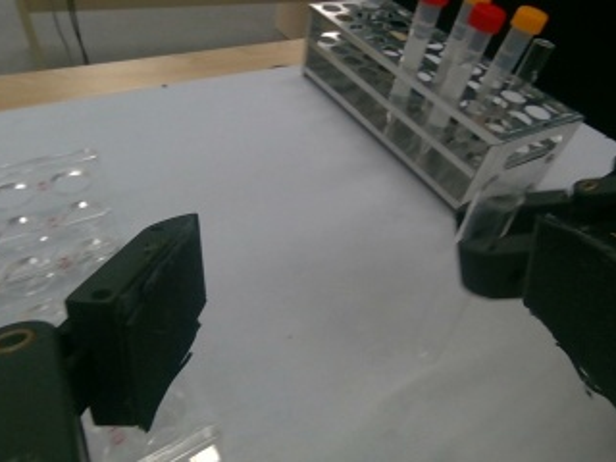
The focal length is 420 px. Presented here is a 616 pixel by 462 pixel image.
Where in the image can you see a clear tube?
(493, 206)

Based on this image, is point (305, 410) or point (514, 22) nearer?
point (305, 410)

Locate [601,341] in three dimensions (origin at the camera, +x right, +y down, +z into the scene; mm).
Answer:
(52, 20, 72)

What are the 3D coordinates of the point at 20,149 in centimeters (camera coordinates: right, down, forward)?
(-21.1, -6.0, 31.1)

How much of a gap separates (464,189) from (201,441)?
23.5 cm

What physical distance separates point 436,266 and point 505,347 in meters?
0.066

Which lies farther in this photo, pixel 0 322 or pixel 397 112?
pixel 397 112

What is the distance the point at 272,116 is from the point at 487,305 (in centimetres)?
24.5

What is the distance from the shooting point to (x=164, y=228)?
0.300 ft

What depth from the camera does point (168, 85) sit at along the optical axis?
1.305 ft

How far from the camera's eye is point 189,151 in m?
0.334

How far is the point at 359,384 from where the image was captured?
218 mm

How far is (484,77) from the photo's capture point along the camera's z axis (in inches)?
12.72

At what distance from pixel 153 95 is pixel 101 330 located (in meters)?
0.363

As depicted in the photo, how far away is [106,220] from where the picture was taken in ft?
0.604

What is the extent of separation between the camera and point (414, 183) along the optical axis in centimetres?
34.3

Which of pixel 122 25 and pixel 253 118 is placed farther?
pixel 122 25

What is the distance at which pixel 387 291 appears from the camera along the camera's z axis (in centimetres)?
26.2
